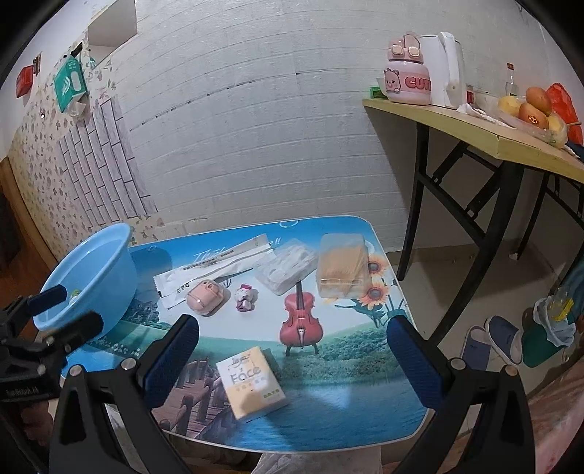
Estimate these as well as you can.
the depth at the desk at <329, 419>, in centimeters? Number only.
14.8
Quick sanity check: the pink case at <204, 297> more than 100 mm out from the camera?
Yes.
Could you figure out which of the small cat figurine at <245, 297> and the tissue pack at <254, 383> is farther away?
small cat figurine
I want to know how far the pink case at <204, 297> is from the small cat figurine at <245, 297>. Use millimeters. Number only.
51
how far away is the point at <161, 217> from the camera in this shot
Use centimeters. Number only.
90.4
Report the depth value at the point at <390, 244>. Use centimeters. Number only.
94.8
